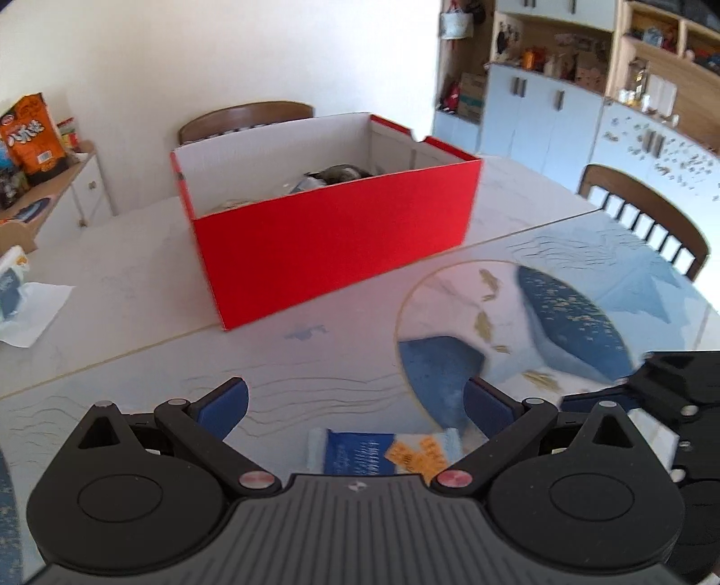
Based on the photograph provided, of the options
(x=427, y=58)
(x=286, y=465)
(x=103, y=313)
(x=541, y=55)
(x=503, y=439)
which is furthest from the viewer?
(x=541, y=55)

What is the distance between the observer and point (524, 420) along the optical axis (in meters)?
0.081

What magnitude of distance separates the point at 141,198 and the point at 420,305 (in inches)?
42.30

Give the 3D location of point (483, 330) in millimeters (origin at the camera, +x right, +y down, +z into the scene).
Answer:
(111, 27, 279)

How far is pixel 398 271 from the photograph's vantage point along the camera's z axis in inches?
13.26

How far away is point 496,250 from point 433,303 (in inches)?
5.26

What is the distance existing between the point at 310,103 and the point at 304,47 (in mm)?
212

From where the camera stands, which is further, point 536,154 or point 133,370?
point 536,154

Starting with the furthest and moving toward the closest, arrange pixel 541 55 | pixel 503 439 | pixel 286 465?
pixel 541 55, pixel 286 465, pixel 503 439

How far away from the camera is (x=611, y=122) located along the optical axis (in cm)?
137.9

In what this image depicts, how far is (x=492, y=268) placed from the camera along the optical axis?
348 mm

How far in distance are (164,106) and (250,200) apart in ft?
2.498

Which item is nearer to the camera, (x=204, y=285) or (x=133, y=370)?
(x=133, y=370)

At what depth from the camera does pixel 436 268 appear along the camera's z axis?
34.1 centimetres

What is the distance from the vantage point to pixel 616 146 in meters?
1.416

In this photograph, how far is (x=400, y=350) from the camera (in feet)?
0.860

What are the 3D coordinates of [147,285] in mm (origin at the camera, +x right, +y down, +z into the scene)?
(-221, -15, 309)

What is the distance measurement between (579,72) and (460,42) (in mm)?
1220

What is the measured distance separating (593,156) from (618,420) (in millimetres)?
2307

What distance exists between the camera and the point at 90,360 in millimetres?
233

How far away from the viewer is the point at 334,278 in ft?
0.980

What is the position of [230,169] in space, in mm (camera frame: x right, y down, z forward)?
(-154, -160, 374)

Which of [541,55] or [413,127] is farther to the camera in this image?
[541,55]
